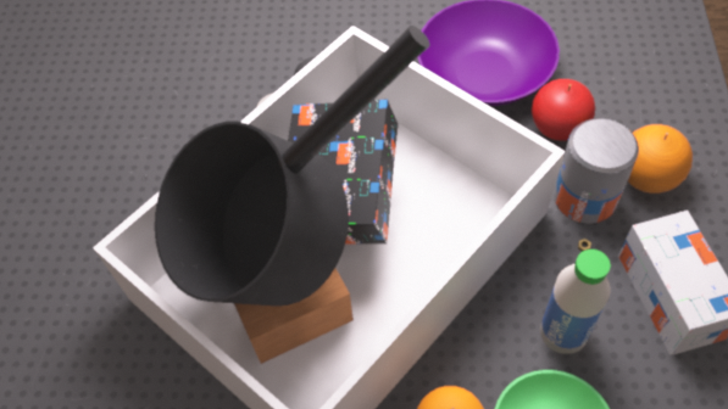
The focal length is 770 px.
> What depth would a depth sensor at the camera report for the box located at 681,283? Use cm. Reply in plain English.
Judging by eye, the box located at 681,283 is 78.3 centimetres from the camera.
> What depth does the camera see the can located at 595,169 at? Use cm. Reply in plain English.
The scene depth at the can located at 595,169 is 81.7 centimetres.
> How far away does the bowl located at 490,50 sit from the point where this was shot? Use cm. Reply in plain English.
Looking through the camera, the bowl located at 490,50 is about 105.8 centimetres away.
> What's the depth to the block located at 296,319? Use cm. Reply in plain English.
The z-distance from the camera to the block located at 296,319 is 78.3 centimetres.
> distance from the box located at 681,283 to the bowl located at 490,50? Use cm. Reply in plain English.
Measured point to point, the box located at 681,283 and the bowl located at 490,50 are 42.8 centimetres apart.
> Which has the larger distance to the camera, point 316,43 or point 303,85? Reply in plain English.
Seen from the camera, of point 316,43 and point 303,85 the further one is point 316,43.
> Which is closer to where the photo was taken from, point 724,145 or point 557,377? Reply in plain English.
For point 724,145 versus point 557,377, closer to the camera is point 557,377.
